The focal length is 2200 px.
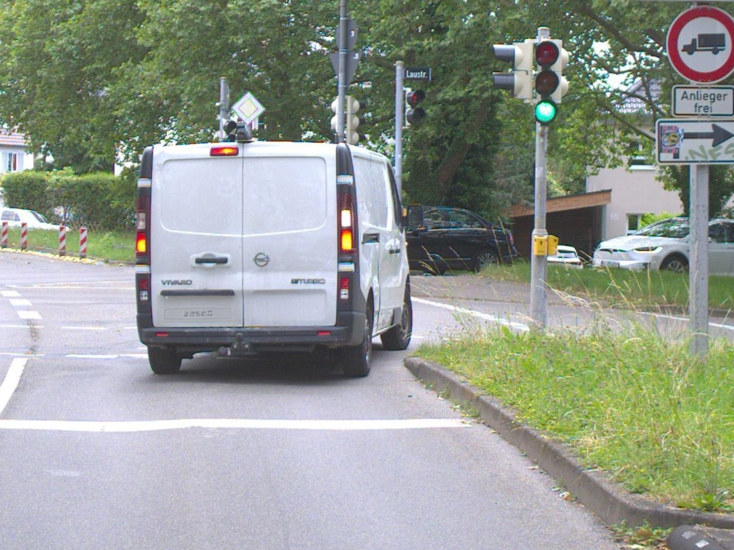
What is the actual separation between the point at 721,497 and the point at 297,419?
18.7ft

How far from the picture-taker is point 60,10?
58505 millimetres

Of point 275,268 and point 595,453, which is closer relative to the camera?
point 595,453

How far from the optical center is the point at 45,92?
6197 centimetres

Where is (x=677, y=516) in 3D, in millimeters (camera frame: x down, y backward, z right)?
(1058, -9795, 1367)

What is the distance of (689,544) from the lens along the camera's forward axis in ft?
31.5

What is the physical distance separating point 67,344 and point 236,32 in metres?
31.0

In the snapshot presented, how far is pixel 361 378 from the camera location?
18.0 metres

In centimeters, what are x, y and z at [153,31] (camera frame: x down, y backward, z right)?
(-568, -5126, -501)

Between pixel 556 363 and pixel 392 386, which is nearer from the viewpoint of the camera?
pixel 556 363

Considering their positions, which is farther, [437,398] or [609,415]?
[437,398]

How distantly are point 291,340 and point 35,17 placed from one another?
1854 inches

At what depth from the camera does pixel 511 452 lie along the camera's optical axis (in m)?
13.3

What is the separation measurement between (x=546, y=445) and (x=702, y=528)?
3246 mm

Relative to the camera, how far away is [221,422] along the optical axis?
14.9m

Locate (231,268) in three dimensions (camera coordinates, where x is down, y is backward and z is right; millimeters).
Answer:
(-48, -17274, -1067)

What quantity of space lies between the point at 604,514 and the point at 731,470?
2.16 ft

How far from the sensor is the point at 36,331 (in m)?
24.0

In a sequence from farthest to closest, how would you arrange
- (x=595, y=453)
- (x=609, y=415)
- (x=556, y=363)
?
(x=556, y=363)
(x=609, y=415)
(x=595, y=453)

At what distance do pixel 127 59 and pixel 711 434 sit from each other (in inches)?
1862

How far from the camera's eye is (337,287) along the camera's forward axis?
17224 mm

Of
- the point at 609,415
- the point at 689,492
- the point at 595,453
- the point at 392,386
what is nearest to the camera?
the point at 689,492

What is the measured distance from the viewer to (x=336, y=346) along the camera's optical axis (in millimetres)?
17197
